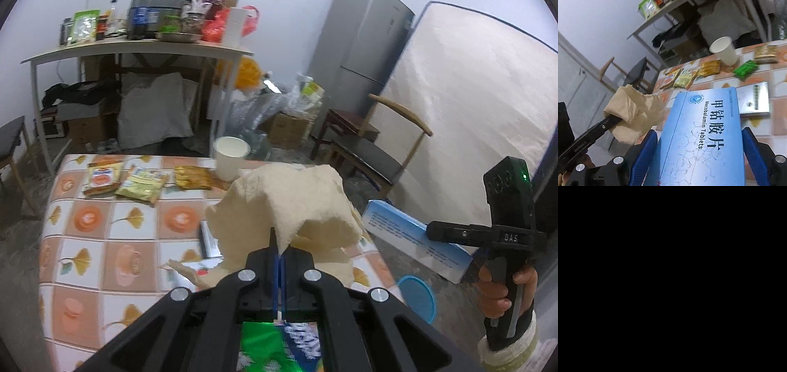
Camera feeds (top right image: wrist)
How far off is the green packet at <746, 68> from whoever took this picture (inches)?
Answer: 14.8 inches
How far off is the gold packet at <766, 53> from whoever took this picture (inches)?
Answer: 13.5 inches
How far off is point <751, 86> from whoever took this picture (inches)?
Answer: 12.4 inches
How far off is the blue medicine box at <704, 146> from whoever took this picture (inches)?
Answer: 3.9 inches
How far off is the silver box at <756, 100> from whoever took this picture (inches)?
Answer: 11.3 inches
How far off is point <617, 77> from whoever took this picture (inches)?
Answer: 69.0 inches
